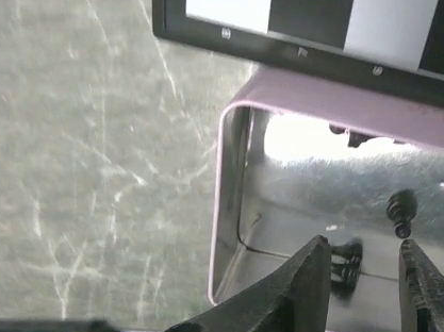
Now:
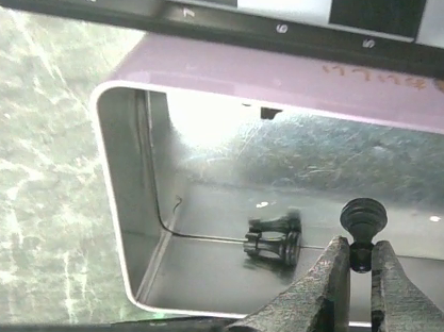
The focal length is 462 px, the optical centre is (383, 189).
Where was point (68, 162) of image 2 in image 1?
[171, 173]
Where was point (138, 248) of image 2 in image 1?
[221, 257]
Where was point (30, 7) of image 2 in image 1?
[177, 39]
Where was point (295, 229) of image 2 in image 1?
[358, 254]
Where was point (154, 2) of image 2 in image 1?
[276, 42]
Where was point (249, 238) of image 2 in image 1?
hidden
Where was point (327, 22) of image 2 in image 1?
[417, 68]
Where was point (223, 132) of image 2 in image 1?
[308, 158]
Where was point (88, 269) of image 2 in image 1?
[165, 274]
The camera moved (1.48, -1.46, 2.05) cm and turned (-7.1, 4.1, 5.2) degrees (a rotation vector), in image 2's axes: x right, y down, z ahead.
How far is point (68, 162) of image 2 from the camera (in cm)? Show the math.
In image 1: (171, 173)
Lens distortion: small
Without the rotation = (171, 173) rotated by (7.1, -4.1, -5.2) degrees = (124, 135)
Parallax in x = 124 - 68 = 56 px
Pixels from centre = 124 - 383 = -259 px
Depth = (focal length * move right - pixels from centre * move ahead) / parallax = (462 * 1.48 - (-259) * 2.05) / 56 = (683.76 - (-530.95)) / 56 = 1214.71 / 56 = 21.7 cm
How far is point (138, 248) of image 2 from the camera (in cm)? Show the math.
In image 1: (221, 257)
Lens distortion: small
Without the rotation = (221, 257) rotated by (7.1, -4.1, -5.2) degrees = (190, 216)
Parallax in x = 190 - 138 = 52 px
Pixels from centre = 190 - 383 = -193 px
Depth = (focal length * move right - pixels from centre * move ahead) / parallax = (462 * 1.48 - (-193) * 2.05) / 52 = (683.76 - (-395.65)) / 52 = 1079.41 / 52 = 20.8 cm
